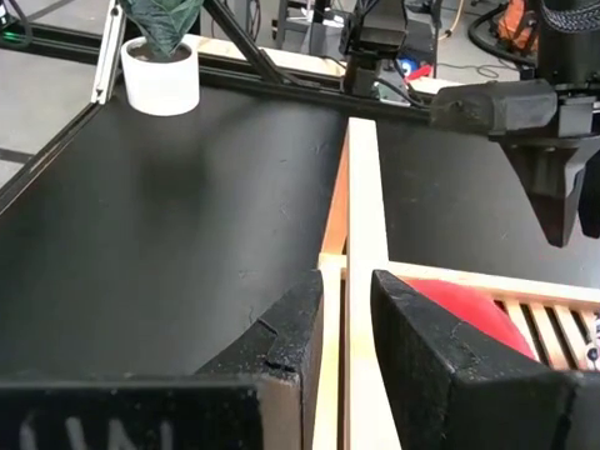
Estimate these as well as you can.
(1) What's the camera's distance to pixel x=364, y=36, in inches? Digits only.
Solution: 23.0
(2) So how far away from us is pixel x=33, y=99 in this picture, in inches? Digits only.
Solution: 98.8
(3) Distance from pixel x=268, y=389 to pixel x=475, y=70, in inches? Digits only.
Solution: 156.9
(4) Looking at this photo, what's the depth of pixel x=390, y=221, in inches? Digits only.
Solution: 18.7
(5) Pixel x=475, y=70 is it farther from camera than pixel x=523, y=135? Write 1 for yes and 0 for no.
Solution: 1
(6) Distance of pixel x=268, y=389 from camera < 1 inch? Write 1 for yes and 0 for no.
Solution: 0
(7) How far away does pixel x=108, y=170 sit from the point where this was shot, in inches? Digits only.
Solution: 19.3
(8) What's the straight distance from pixel x=33, y=99 over to pixel x=108, y=170, in inches? Digits only.
Solution: 99.9
